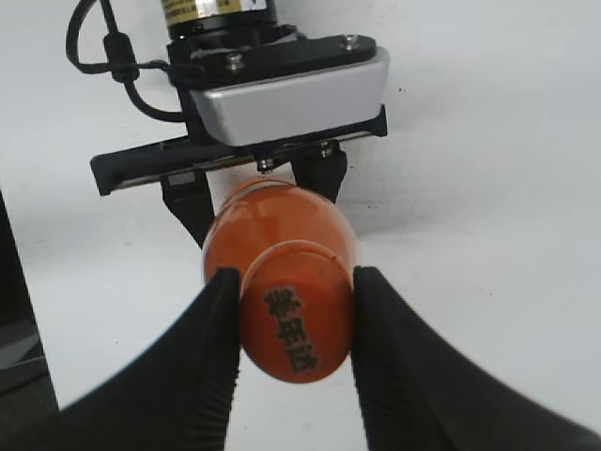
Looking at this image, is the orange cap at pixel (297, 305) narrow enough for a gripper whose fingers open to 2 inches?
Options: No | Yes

Yes

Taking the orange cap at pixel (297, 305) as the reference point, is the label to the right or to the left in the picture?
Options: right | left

left

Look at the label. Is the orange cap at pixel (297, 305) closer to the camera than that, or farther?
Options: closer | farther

closer

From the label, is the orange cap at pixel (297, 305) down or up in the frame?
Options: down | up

down

